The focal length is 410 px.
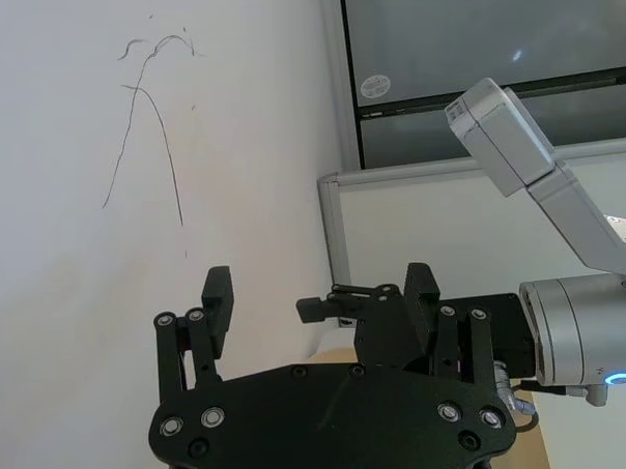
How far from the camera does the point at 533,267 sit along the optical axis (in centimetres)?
79.6

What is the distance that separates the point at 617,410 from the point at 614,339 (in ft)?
2.23

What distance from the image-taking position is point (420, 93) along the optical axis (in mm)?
1227

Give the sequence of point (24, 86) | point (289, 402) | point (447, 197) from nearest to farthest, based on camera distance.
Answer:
point (289, 402) < point (24, 86) < point (447, 197)

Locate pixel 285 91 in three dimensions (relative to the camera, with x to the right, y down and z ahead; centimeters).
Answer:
(-4.2, -21.8, 62.1)

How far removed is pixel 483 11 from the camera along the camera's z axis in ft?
3.66

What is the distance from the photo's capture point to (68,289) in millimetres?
207

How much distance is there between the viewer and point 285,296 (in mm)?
572

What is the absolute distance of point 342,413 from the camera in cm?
11.1

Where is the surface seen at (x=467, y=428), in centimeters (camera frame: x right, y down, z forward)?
(4.1, 5.1, 10.7)

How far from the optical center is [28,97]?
7.18 inches

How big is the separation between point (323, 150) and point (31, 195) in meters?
0.78

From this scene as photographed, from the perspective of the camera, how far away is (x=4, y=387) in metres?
0.17

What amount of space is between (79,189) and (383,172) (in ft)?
2.05

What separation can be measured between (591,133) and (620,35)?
25.3cm

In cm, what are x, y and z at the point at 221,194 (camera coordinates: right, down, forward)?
(-8.7, -3.8, 38.7)

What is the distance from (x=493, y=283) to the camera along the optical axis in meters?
0.82

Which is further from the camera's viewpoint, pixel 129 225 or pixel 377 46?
pixel 377 46

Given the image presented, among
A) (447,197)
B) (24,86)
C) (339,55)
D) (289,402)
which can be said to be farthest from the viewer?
(339,55)

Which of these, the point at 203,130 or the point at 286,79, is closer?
the point at 203,130

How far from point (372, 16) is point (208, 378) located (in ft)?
4.07

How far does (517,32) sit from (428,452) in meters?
1.30

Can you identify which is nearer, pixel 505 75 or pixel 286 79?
pixel 286 79
